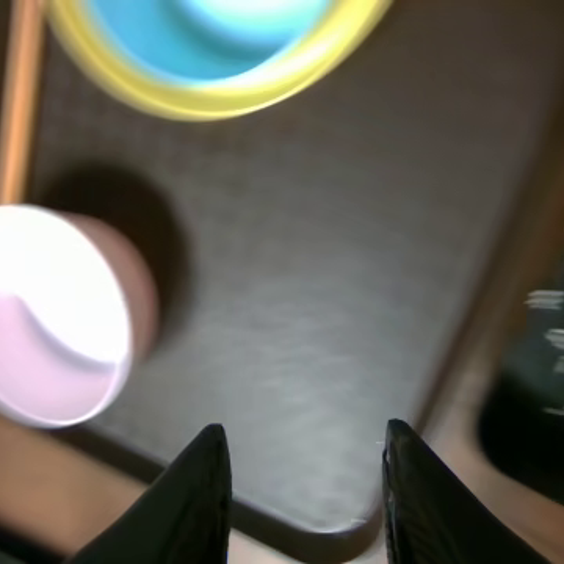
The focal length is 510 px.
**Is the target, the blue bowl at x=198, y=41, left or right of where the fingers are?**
left

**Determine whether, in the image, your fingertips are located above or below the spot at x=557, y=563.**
above

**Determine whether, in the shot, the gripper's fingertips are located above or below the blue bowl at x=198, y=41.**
below

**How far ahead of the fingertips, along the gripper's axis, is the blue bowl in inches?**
7.7 inches

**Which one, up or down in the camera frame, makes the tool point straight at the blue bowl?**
up

